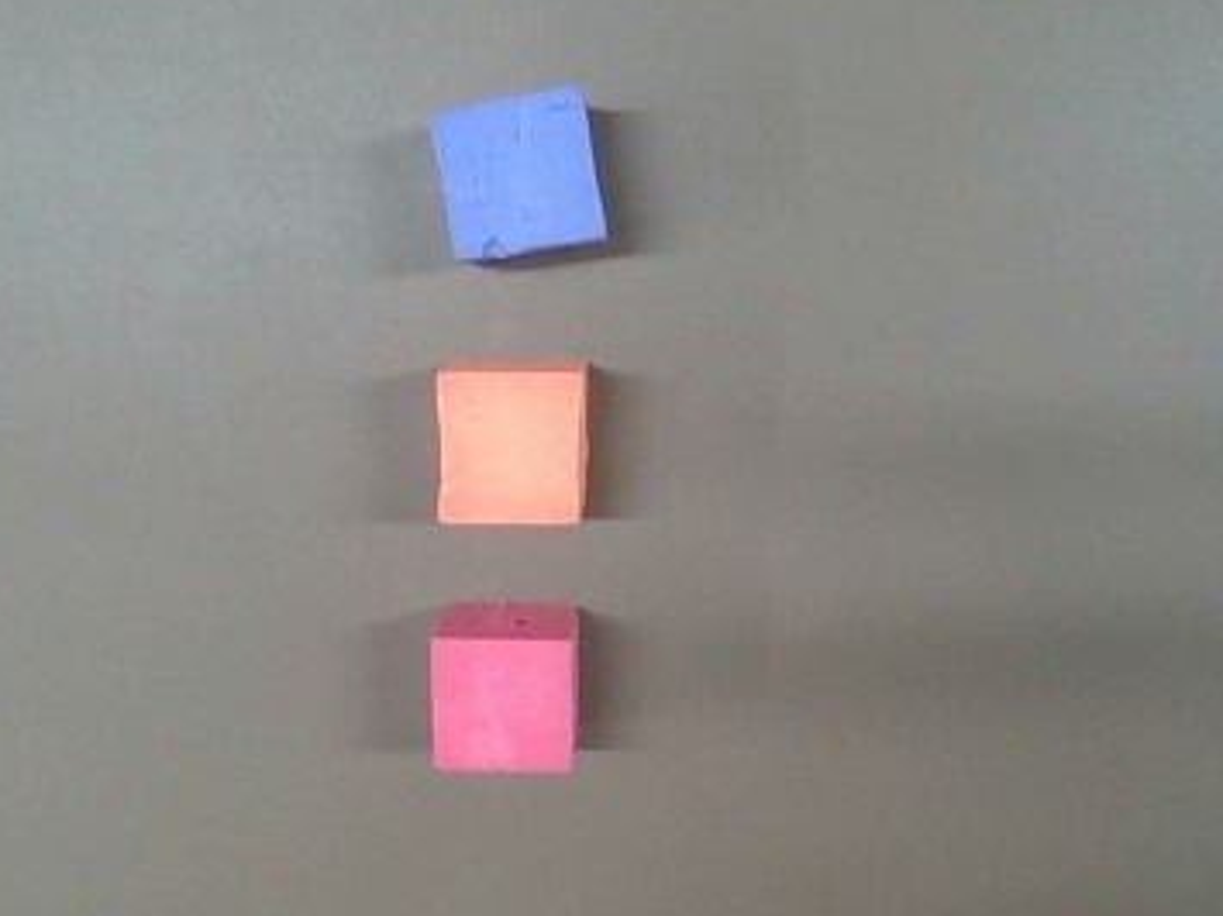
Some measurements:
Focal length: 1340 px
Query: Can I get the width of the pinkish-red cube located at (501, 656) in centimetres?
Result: I'd estimate 6.1 cm.
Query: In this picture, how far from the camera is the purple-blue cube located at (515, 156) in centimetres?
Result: The depth is 52.5 cm.
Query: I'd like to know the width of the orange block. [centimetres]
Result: That'd be about 5.9 cm.
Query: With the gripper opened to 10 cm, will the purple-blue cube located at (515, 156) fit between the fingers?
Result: yes
